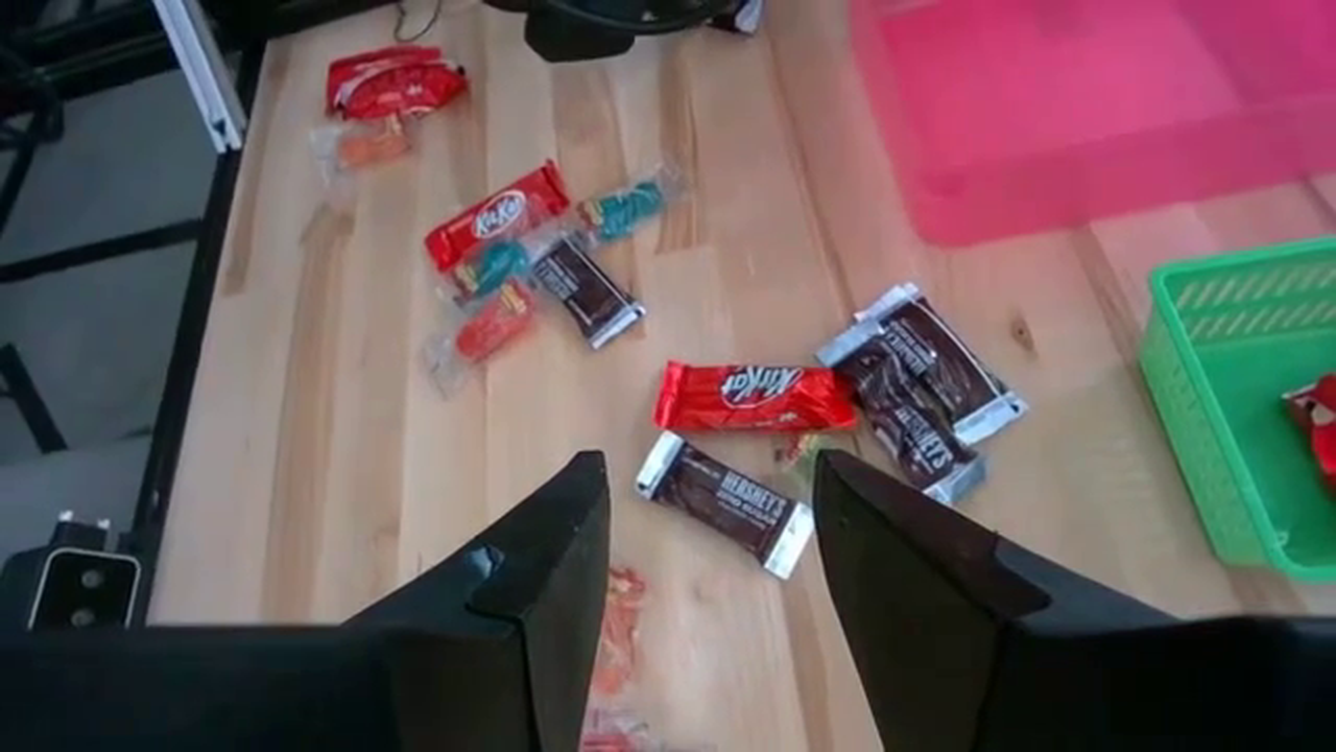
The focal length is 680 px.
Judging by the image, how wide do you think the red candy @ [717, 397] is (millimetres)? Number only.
28
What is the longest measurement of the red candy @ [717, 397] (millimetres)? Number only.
86
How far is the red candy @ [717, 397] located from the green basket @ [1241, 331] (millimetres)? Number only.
216
